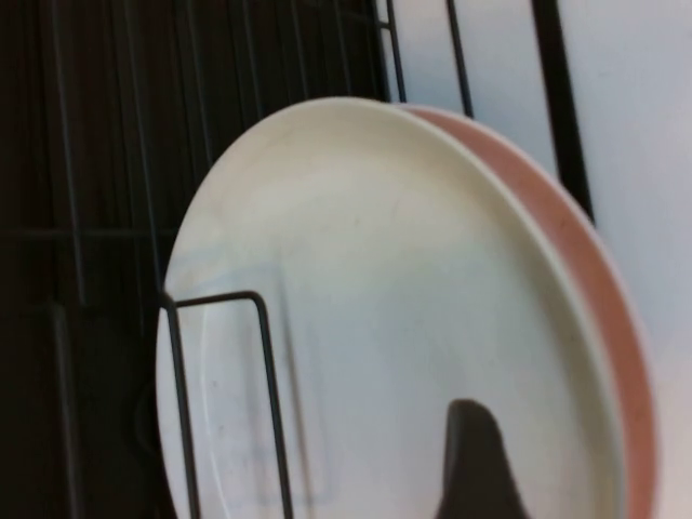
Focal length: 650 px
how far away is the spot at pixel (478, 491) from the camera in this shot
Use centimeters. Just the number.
8.3
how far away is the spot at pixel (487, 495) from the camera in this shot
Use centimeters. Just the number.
8.2
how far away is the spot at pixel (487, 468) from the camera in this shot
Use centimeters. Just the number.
8.9
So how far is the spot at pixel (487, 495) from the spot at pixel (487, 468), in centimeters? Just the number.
0.7
